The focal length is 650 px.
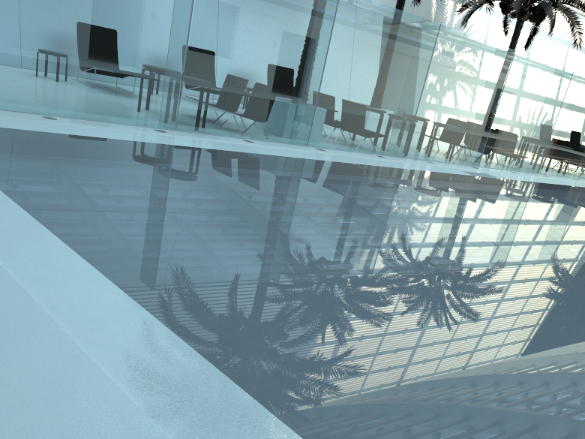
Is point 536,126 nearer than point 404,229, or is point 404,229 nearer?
point 404,229

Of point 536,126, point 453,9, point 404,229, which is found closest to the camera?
point 404,229

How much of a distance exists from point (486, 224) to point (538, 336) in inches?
175

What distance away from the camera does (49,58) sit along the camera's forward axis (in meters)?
9.33

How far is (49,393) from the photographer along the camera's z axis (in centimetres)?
259

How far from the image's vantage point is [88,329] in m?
3.29

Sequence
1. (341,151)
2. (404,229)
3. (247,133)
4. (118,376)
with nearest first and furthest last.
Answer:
(118,376) → (404,229) → (247,133) → (341,151)

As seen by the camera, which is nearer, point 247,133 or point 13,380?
point 13,380

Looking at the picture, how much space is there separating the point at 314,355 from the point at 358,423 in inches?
28.1

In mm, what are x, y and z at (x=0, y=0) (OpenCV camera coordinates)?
(-3608, -2644, 8778)

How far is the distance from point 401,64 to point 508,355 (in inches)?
400

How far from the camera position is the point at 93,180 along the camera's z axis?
6569 mm

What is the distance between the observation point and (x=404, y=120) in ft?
46.7

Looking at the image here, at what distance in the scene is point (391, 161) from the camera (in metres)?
13.6

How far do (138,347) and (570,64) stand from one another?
30868 millimetres

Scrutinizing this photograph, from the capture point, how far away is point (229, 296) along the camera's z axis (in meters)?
4.26

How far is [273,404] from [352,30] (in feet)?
34.6

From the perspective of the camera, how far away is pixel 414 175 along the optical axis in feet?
41.1

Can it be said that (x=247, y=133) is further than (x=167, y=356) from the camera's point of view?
Yes

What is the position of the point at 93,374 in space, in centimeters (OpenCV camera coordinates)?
(-88, 68, 281)

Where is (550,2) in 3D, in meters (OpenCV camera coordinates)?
(7.97, -6.54, 21.81)

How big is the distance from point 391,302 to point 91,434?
2.90 metres

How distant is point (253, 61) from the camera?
1143 cm
